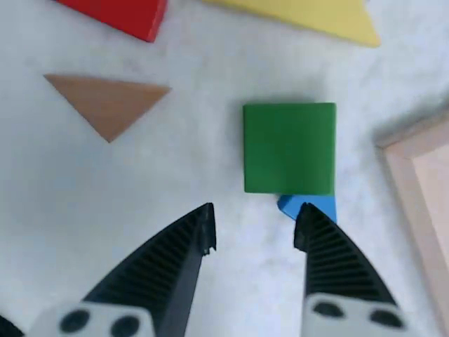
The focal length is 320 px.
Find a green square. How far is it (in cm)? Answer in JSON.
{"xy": [288, 147], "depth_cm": 12.5}
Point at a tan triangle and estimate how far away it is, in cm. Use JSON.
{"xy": [104, 102], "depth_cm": 12.3}
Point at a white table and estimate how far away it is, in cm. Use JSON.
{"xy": [91, 196], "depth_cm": 14.5}
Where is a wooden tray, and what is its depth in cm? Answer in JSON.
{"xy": [414, 189], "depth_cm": 14.7}
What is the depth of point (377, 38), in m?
0.116
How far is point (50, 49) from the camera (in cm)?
12.5
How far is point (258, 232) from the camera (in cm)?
15.3
